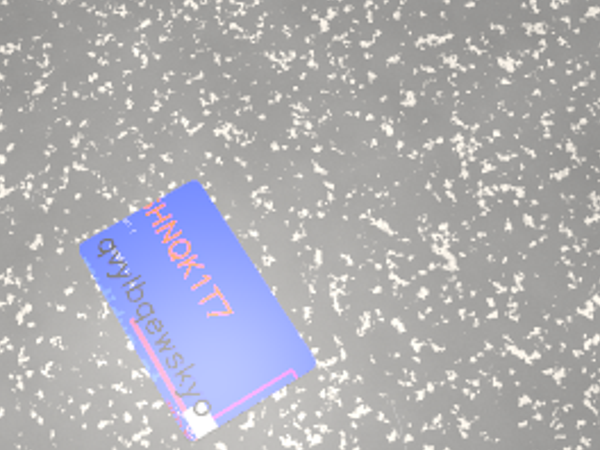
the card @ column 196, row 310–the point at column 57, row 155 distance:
3.4 in
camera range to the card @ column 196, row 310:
8.4 in
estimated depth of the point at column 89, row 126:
9.3 in
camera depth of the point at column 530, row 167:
9.9 in
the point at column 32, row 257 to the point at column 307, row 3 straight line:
6.2 in
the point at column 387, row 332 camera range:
8.7 in
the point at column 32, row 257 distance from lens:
8.4 in
